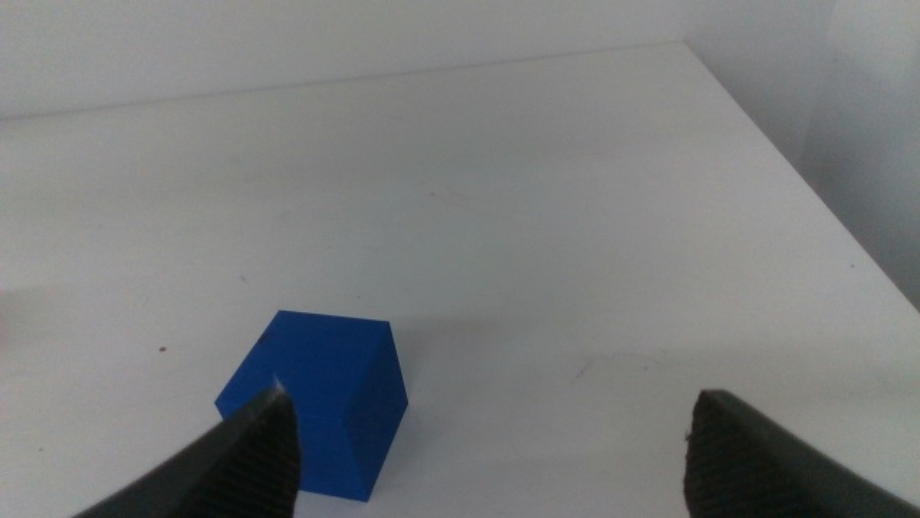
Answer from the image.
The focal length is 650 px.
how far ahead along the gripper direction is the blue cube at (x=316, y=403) 3.6 in.
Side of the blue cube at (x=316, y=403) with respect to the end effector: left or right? Left.
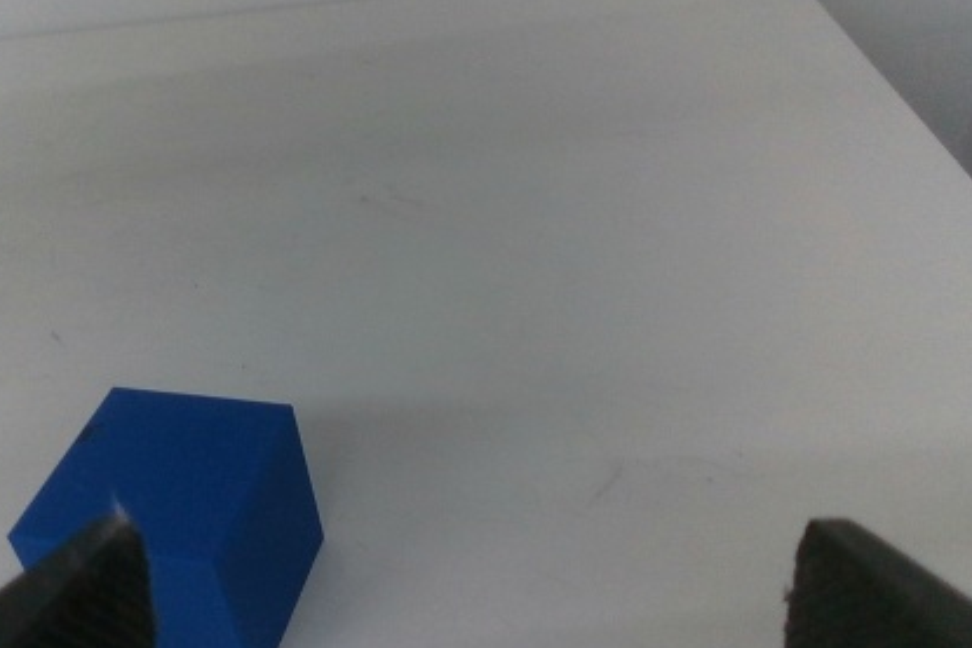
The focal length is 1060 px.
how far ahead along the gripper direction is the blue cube 3.5 in.
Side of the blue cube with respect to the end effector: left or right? Left.
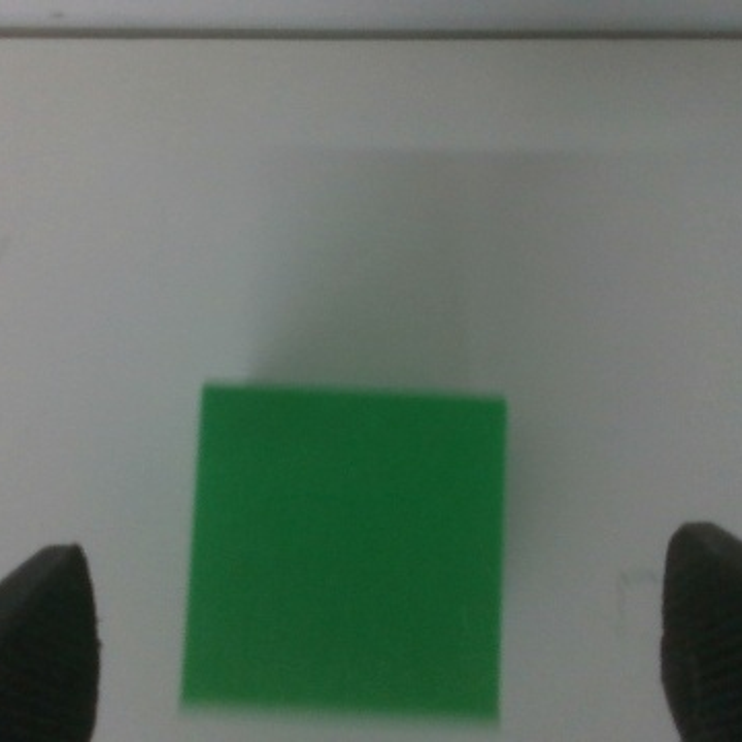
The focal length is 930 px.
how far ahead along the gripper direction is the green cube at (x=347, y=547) 1.2 in.
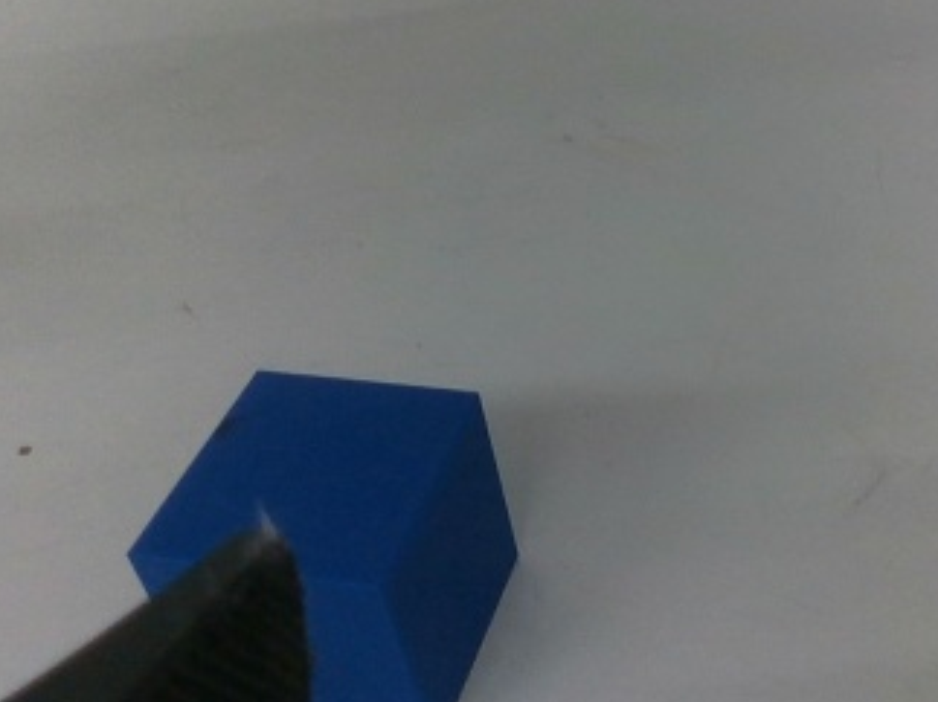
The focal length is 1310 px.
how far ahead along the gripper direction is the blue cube 3.8 in.
